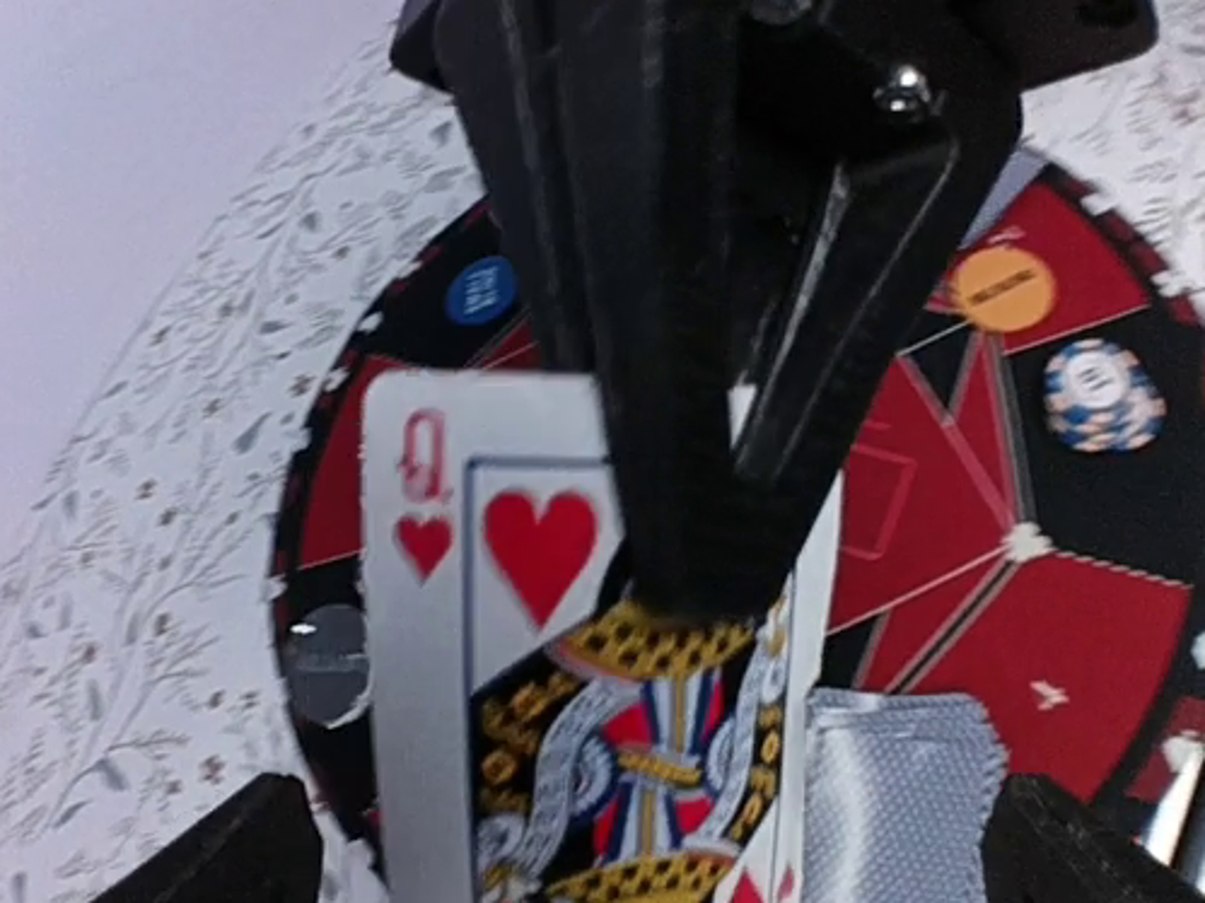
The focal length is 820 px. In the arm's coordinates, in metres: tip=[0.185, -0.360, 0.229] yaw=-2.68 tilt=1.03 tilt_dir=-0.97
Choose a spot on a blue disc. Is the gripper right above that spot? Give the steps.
Blue disc: pixel (481, 286)
Where the gripper would land: (653, 830)
Offset right in the image ≈ -0.148 m
Offset up in the image ≈ 0.300 m
Image right, in the arm's axes = (cos(yaw), sin(yaw)) = (cos(-2.68), sin(-2.68)) = (-0.895, -0.445)
Image up, in the arm's axes = (-sin(yaw), cos(yaw)) = (0.445, -0.895)
Move = offset right * image right + offset up * image up = -0.148 * (-0.895, -0.445) + 0.300 * (0.445, -0.895) = (0.266, -0.203) m
Target = tip + move = (0.185, -0.360) + (0.266, -0.203) = (0.451, -0.563) m
Distance to move = sqrt(0.266^2 + (-0.203)^2) = 0.335 m
Lined up (within 0.02 m)? 0.335 >= 0.02, so no
